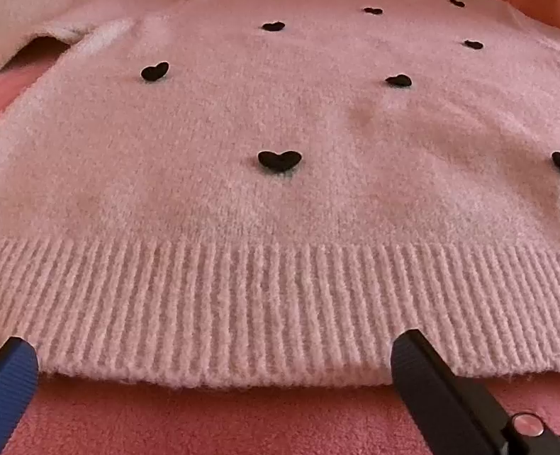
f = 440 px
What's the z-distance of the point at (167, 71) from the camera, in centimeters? 27.5 centimeters.
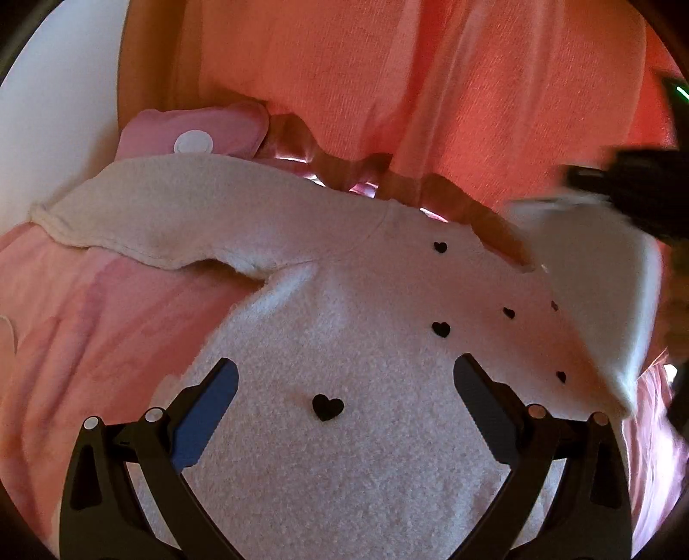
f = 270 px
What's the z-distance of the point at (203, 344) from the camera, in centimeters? 17.1 centimeters.
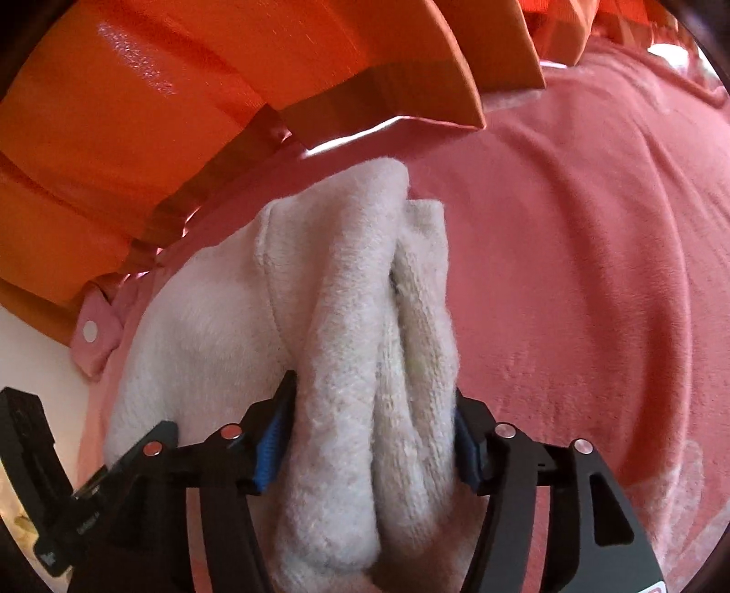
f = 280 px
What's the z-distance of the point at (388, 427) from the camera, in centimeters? 8.3 centimeters.
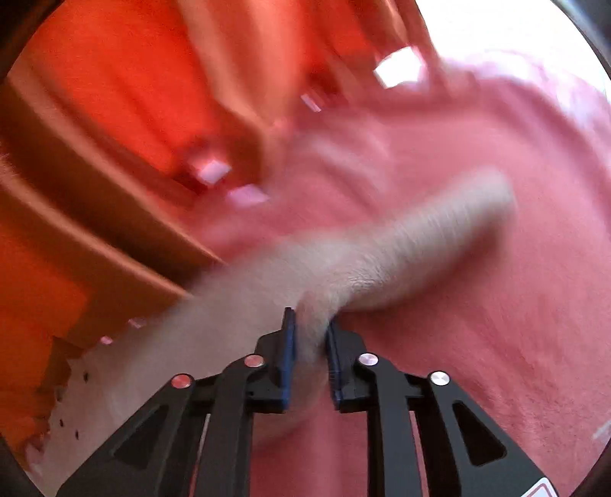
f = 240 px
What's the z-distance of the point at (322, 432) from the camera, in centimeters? 11.1 centimeters.
